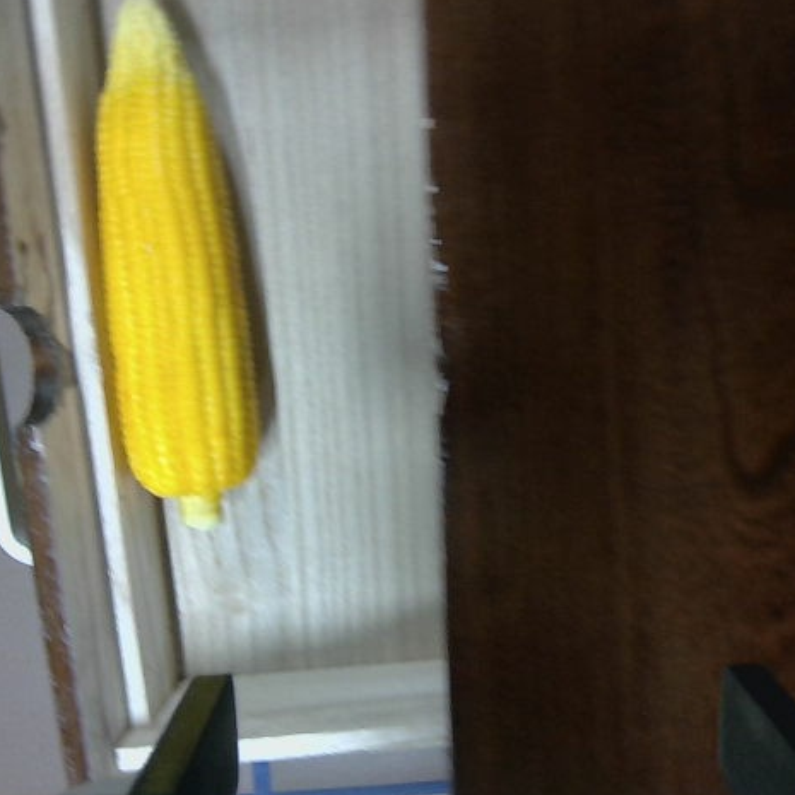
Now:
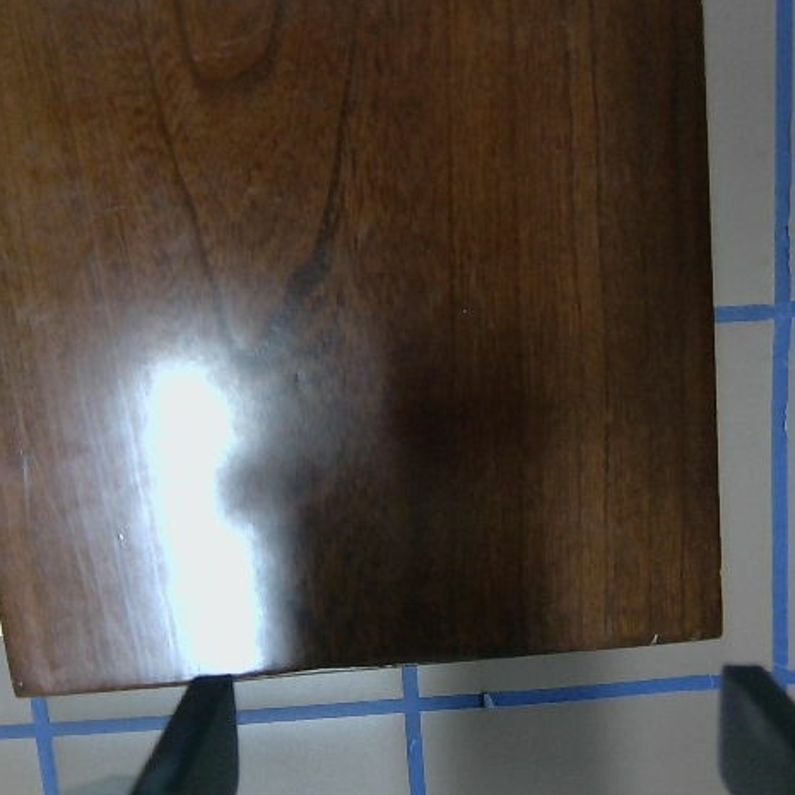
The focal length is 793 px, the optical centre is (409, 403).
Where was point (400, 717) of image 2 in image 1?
hidden
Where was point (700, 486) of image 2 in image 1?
out of view
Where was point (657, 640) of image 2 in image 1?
out of view
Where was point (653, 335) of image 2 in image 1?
out of view
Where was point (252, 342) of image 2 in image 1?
[756, 466]
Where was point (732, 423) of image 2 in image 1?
out of view
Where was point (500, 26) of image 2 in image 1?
out of view
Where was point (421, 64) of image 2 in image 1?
out of view
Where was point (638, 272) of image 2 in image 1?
out of view
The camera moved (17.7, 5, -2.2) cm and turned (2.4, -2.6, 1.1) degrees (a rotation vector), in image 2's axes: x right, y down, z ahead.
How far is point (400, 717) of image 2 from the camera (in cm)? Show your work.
Match in image 1: hidden, so can't triangulate
Estimated depth ≈ 52.0 cm
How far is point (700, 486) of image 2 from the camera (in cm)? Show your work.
Match in image 1: out of view, so can't triangulate
Estimated depth ≈ 27.9 cm
